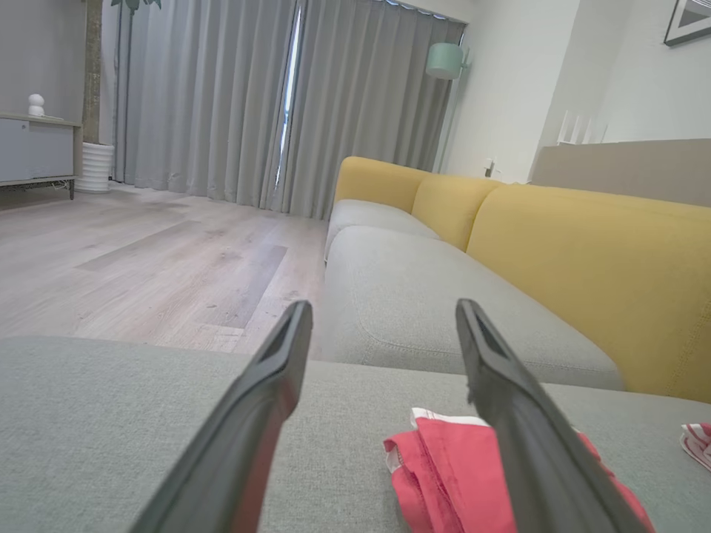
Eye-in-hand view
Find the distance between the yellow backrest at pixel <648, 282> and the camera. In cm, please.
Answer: 69.4 centimetres.
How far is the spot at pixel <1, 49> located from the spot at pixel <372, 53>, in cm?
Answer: 259.7 centimetres.
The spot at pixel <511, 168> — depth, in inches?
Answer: 78.6 inches.
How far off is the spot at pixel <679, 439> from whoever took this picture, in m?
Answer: 0.367 metres.
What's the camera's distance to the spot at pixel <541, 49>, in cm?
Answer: 188.9 centimetres.
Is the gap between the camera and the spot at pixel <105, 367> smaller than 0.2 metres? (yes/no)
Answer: No.
